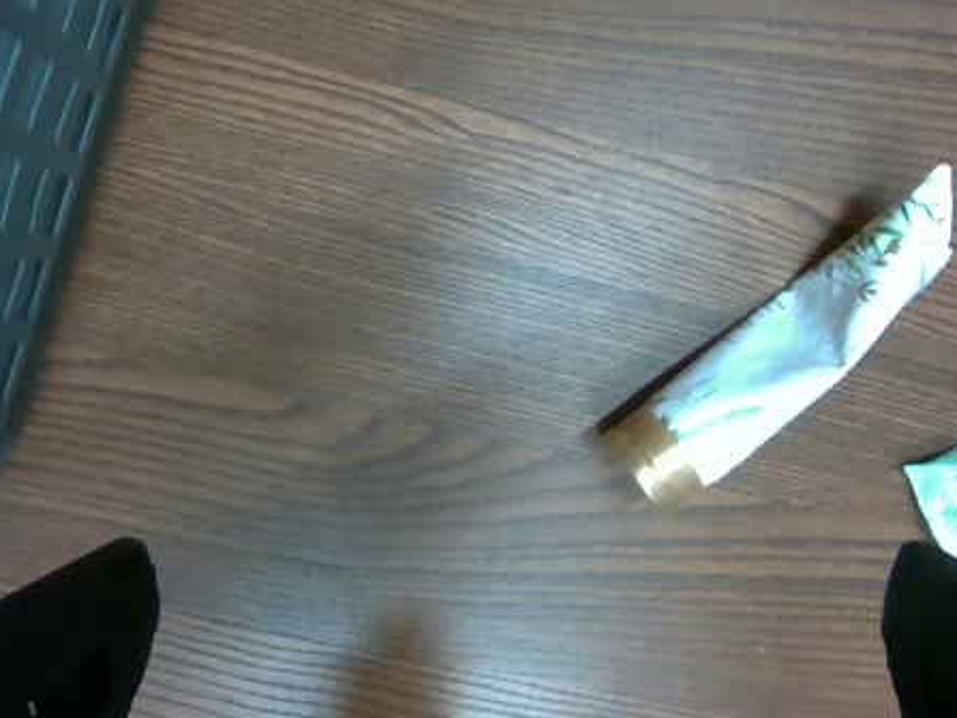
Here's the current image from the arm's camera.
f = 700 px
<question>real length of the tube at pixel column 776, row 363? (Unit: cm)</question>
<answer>Approx. 20 centimetres</answer>
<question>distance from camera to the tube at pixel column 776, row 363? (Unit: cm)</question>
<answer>Approx. 34 centimetres</answer>
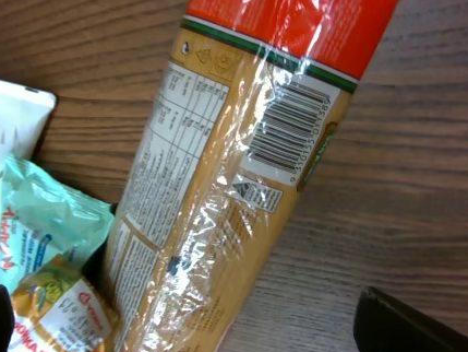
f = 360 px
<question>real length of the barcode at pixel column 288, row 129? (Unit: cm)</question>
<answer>Approx. 3 centimetres</answer>
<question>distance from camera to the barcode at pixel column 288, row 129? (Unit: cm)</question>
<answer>Approx. 14 centimetres</answer>
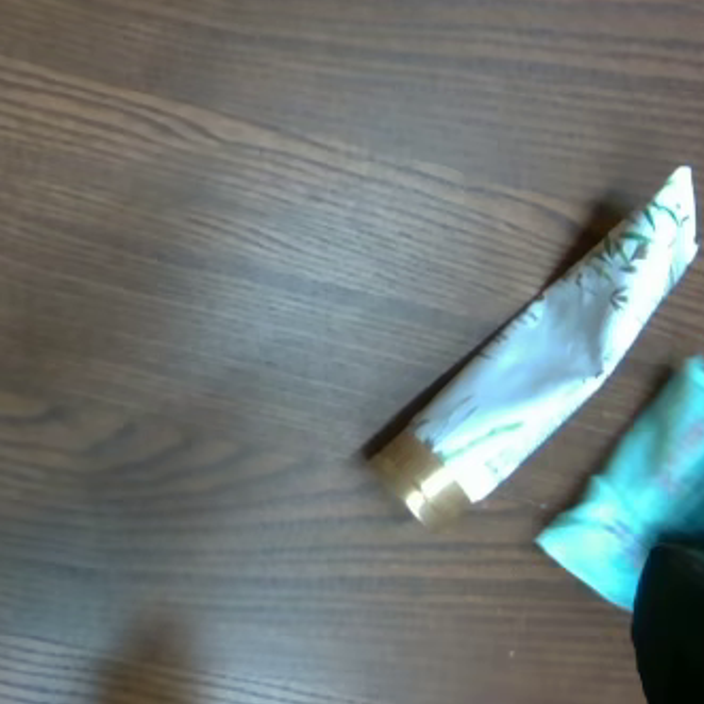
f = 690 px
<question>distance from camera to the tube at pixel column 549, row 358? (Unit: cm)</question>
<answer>Approx. 34 centimetres</answer>
